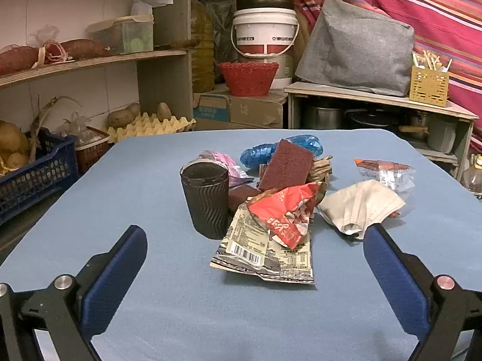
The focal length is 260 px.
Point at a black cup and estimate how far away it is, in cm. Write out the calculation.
Position in the image: (202, 177)
Edge pixels: (204, 159), (204, 235)
Span in pixels = 235 - 159 = 76 px
Real span ≈ 9.6 cm
Depth = focal length × real span / span in pixels = 260 × 9.6 / 76 = 32.8 cm
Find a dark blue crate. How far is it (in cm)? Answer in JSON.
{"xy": [48, 173], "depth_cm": 46.1}
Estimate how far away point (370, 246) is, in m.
0.101
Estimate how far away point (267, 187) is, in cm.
35.3
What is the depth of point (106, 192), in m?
0.395
